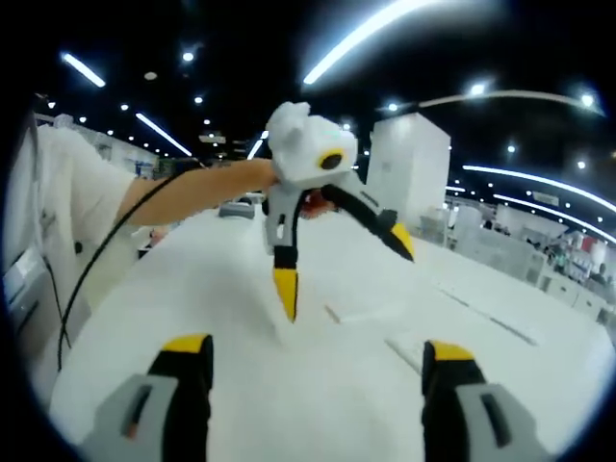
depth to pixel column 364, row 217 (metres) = 0.22
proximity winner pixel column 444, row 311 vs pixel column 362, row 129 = pixel column 444, row 311
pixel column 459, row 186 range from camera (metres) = 4.43
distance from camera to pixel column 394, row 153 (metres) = 2.64
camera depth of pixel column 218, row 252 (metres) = 0.38
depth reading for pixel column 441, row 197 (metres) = 2.72
